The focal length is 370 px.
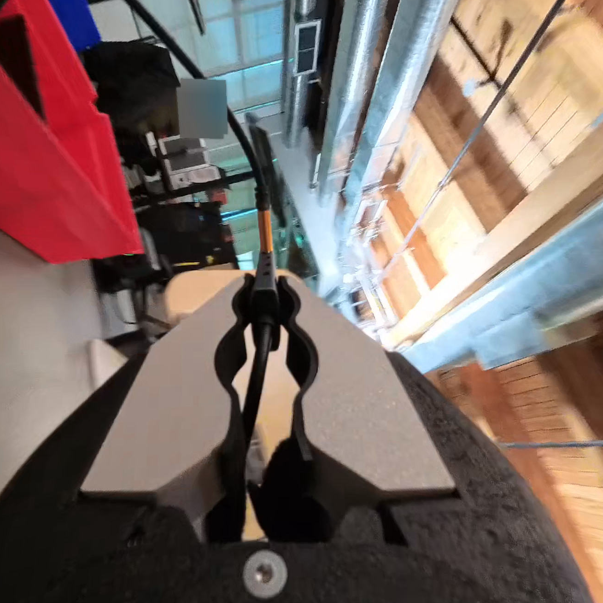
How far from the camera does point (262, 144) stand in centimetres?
106.5

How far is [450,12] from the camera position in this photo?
9.811 feet

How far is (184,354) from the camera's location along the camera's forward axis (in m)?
0.091

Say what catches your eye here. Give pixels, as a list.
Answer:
- black cable [135,5]

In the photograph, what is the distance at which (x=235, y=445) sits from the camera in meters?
0.071

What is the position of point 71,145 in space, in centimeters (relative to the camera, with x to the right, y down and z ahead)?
(-29.8, -19.9, 46.2)

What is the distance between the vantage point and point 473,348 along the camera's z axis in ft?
9.938

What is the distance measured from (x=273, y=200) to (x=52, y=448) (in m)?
1.151

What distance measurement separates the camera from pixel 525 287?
240.3 centimetres

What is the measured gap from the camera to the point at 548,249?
7.288 feet

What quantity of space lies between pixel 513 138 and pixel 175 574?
3.899 metres

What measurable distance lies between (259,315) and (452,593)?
0.279ft

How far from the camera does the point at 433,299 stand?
4.045 meters

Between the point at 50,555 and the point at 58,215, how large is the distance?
37.4 cm

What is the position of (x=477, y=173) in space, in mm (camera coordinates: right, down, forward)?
(1605, -1175, 3674)
